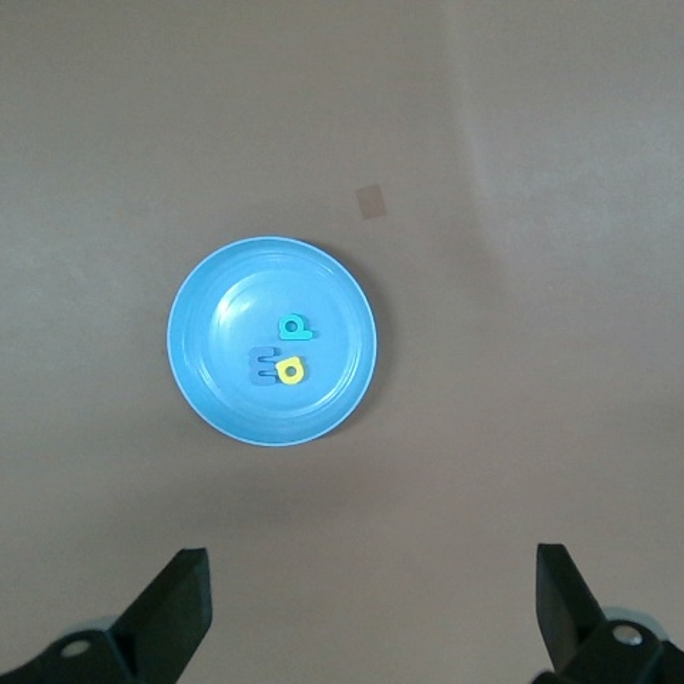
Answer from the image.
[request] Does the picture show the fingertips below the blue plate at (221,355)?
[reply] yes
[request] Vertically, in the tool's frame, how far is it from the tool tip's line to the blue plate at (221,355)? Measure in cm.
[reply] 2.2 up
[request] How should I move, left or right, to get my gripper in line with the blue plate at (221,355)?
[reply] left
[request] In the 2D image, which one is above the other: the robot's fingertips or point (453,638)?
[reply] the robot's fingertips
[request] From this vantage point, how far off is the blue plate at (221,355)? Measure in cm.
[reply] 53.8
